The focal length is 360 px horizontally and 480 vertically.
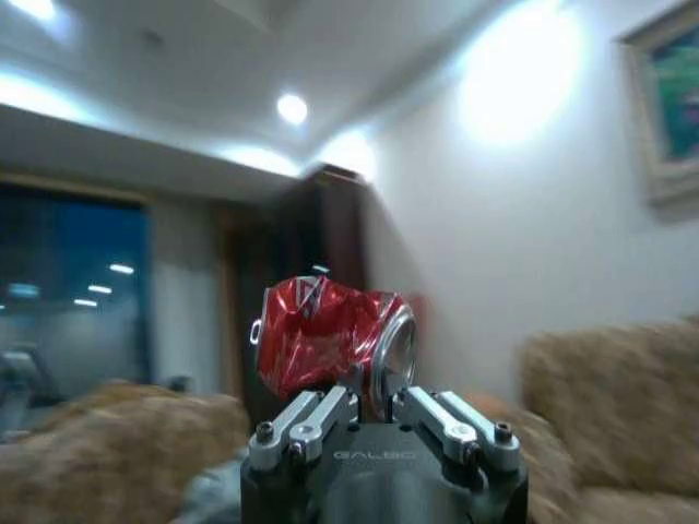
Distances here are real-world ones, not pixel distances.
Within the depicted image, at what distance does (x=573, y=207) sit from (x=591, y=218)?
0.084m

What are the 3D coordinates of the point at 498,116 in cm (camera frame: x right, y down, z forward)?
(81.3, -62.5, 196.9)

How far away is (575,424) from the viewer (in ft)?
4.172

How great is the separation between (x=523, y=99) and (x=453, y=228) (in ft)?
2.079

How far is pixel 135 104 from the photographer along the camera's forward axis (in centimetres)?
218.9

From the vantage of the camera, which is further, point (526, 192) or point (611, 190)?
point (526, 192)

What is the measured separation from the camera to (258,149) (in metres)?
2.816

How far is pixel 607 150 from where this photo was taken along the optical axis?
1.605 metres

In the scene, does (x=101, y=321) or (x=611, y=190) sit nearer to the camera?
(x=611, y=190)

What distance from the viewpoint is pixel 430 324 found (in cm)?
224.6

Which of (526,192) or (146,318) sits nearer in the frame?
(526,192)

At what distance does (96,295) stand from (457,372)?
2.596 meters

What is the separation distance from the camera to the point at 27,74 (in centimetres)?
182.3

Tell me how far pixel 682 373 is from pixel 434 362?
48.69 inches

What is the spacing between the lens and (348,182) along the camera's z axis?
2585 mm

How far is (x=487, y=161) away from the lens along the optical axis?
2.013 metres

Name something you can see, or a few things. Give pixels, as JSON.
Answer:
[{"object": "red can", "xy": [328, 333]}]

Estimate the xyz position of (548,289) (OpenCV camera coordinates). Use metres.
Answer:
(0.985, 0.090, 1.771)
